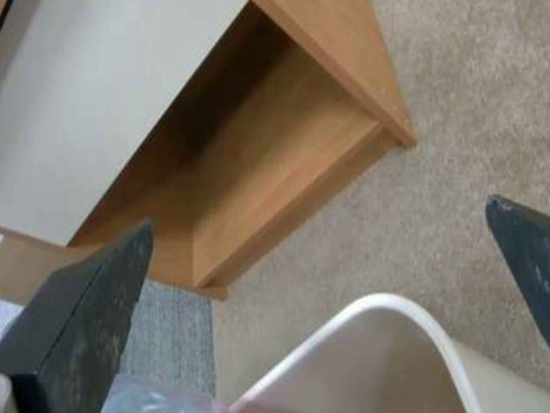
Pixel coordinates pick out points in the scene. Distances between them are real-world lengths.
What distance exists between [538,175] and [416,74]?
20.2 cm

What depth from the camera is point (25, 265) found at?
1123 mm

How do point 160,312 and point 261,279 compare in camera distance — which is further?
point 160,312

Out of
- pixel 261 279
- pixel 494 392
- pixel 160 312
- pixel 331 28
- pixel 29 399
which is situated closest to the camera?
pixel 29 399

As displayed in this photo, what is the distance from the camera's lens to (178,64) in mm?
414

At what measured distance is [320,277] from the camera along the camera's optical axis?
0.600m

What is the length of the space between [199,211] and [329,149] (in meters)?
0.281

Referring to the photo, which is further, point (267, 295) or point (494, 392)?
point (267, 295)

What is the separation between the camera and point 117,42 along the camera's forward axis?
1.253 ft

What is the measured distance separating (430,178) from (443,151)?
31mm

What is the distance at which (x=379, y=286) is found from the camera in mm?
535

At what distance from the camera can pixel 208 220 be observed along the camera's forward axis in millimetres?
714

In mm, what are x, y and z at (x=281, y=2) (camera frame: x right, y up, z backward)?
(7, 141, -375)

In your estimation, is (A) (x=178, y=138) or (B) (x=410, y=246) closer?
(B) (x=410, y=246)

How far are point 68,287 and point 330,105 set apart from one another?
1.669 ft

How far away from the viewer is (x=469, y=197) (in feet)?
1.570

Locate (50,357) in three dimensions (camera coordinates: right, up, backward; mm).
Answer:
(-40, -20, -76)

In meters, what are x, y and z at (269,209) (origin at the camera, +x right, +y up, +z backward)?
(-0.008, -0.002, -0.617)

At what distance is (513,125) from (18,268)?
1.183 metres

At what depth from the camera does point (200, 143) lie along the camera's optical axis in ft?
2.570

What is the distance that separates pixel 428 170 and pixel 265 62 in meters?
0.311

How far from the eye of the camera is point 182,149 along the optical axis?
799mm

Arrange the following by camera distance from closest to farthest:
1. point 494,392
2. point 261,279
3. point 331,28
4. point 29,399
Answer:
1. point 29,399
2. point 494,392
3. point 331,28
4. point 261,279
